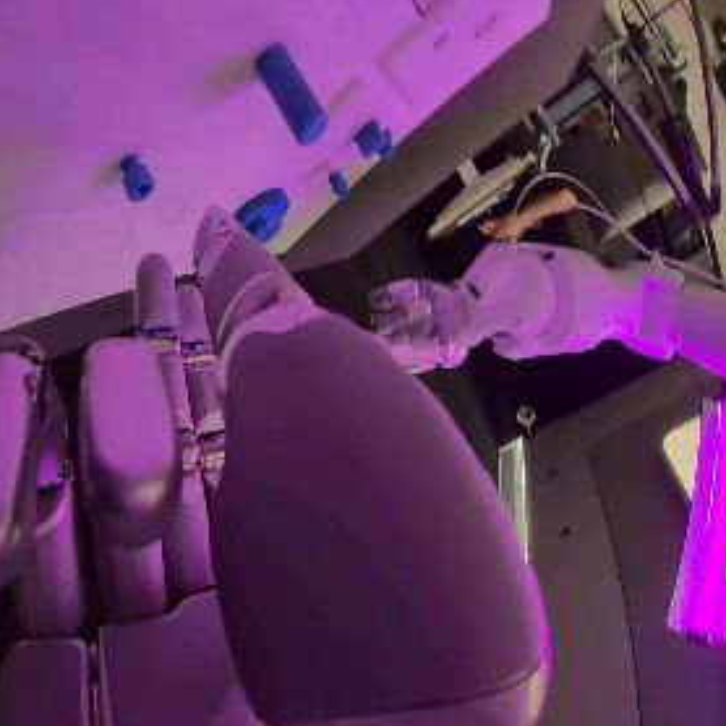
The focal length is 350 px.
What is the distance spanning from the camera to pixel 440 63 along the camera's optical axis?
0.25 metres

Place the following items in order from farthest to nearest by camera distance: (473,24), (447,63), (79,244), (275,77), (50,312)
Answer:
1. (447,63)
2. (473,24)
3. (50,312)
4. (79,244)
5. (275,77)

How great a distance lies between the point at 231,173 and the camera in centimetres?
21.4

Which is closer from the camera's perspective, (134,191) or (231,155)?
(134,191)

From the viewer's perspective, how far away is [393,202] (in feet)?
2.17

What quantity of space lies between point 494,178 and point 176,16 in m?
1.70

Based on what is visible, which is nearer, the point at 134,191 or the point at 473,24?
the point at 134,191

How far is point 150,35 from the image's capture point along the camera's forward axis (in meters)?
0.09

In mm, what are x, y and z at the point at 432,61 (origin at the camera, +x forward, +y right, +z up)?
(234, 62, 182)

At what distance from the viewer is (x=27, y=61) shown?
5.9 centimetres

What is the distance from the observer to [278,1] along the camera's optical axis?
11.9 centimetres

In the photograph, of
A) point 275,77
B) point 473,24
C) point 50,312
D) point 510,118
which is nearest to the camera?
point 275,77

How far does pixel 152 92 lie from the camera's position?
113mm

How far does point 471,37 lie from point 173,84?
23.0 cm

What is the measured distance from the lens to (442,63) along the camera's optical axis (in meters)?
0.25

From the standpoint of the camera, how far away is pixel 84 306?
21.1 centimetres

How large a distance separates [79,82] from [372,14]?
0.15 meters

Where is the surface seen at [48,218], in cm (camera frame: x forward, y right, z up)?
(11.7, -14.7, 5.9)

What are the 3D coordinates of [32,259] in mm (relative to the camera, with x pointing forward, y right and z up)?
(127, -171, 47)

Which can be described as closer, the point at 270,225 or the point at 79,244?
the point at 79,244

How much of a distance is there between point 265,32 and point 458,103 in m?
0.32

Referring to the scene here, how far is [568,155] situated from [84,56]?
1.84 meters

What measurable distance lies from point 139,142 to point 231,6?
0.223ft
